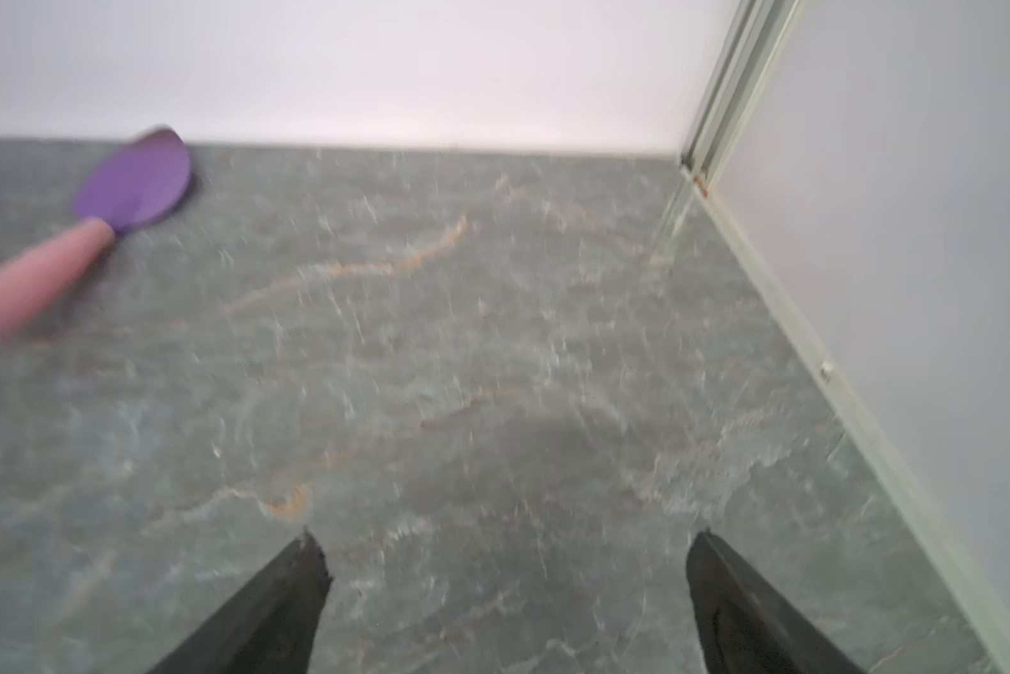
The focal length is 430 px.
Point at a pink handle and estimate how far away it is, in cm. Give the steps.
Location: (56, 262)
Endpoints: (13, 258), (43, 309)
Apparent size = sqrt((43 - 13)**2 + (309 - 258)**2) = 59 px
Actual size ~ 3.1 cm
Depth = focal length * actual size / apparent size = 430 * 3.1 / 59 = 22.6 cm
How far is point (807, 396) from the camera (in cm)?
26.3
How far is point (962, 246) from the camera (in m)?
0.24
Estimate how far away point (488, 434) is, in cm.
22.9
